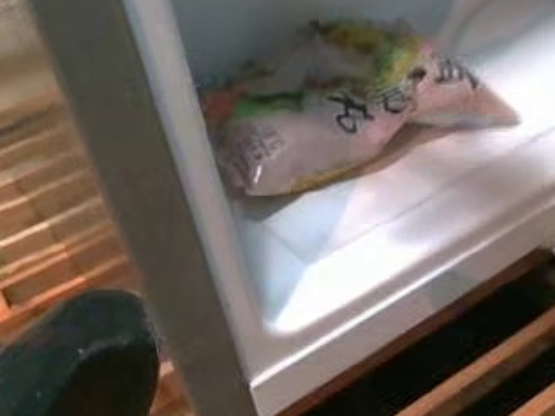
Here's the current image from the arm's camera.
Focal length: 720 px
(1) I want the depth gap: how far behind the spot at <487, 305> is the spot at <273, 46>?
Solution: 91 mm
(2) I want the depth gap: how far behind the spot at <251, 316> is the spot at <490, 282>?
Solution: 62 mm
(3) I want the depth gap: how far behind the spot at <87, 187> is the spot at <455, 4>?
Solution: 269 mm
